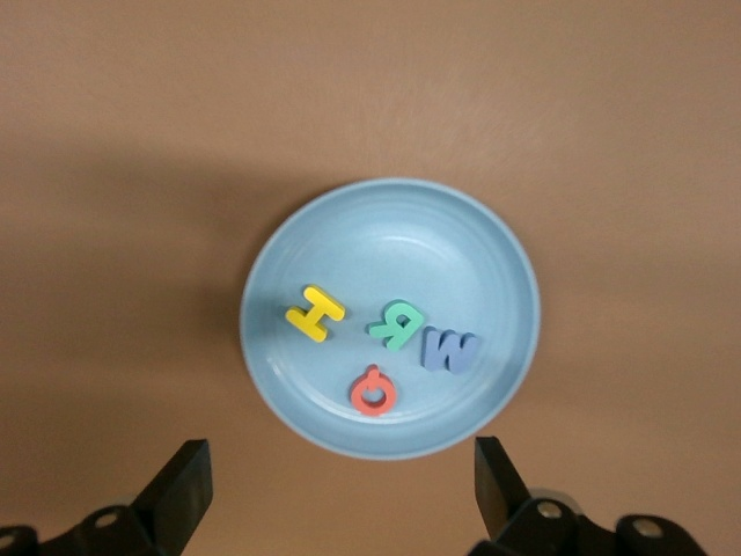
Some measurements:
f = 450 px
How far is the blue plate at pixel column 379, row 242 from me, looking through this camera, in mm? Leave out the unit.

299

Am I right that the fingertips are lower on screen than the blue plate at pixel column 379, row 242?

yes

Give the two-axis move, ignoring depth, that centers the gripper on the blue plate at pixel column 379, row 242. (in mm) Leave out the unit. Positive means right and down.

+16, -68

